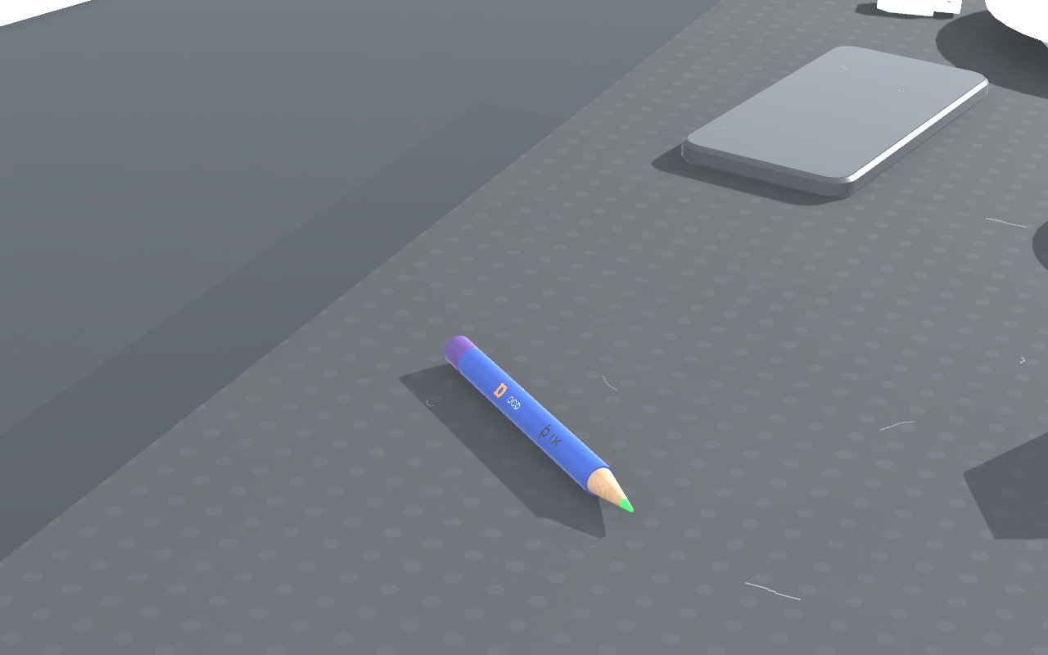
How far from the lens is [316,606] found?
0.51 meters

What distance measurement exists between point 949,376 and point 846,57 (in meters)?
0.28

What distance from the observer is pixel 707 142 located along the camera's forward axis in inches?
30.72

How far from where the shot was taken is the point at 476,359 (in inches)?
24.08

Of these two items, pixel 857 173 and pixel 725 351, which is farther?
pixel 857 173

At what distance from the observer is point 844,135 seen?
31.14 inches

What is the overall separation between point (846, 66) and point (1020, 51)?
0.10 metres

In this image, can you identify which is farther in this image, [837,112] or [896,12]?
[896,12]

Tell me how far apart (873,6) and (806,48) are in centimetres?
7.6

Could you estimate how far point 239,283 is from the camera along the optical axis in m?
2.83

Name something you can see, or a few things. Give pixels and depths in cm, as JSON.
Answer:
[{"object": "phone", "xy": [835, 121], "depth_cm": 80.5}]

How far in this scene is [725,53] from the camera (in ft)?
2.96

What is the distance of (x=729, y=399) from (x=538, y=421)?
2.60 inches

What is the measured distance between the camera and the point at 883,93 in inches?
32.88

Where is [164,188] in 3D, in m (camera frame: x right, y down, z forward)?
(-0.552, -0.213, 3.125)

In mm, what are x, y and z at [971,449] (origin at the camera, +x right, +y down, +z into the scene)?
(129, 35, 588)

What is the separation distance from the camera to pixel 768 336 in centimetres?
65.1

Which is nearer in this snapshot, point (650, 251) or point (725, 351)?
point (725, 351)
